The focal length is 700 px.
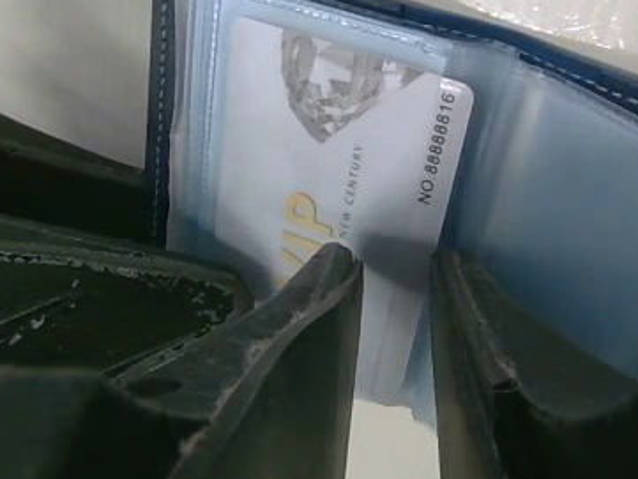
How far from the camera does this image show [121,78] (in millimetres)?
207

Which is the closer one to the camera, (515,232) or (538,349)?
(538,349)

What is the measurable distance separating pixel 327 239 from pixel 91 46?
0.102 metres

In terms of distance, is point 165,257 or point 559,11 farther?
point 165,257

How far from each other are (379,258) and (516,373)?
0.081 meters

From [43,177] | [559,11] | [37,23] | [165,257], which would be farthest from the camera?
[37,23]

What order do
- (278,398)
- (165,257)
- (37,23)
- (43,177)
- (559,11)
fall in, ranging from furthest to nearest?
1. (37,23)
2. (43,177)
3. (165,257)
4. (559,11)
5. (278,398)

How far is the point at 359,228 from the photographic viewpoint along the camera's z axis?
15.6 cm

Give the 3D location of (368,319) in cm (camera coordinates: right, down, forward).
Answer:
(1.2, 1.9, 16.6)

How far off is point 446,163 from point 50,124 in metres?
0.154

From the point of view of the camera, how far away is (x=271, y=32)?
0.472 feet

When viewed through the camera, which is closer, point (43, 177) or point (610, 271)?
point (610, 271)

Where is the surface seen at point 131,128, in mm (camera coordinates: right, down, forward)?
(-55, -34, 213)

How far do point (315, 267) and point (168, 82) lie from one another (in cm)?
6.8

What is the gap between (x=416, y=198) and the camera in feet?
0.474

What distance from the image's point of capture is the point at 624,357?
0.133m

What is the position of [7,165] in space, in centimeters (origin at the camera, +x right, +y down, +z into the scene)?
(-7.7, -1.9, 18.2)

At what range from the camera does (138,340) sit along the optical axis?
6.58 inches

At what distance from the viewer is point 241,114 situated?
15.7 centimetres

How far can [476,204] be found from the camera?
14.1 centimetres

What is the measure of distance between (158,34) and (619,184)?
10.8 centimetres

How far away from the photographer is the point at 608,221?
0.410 feet
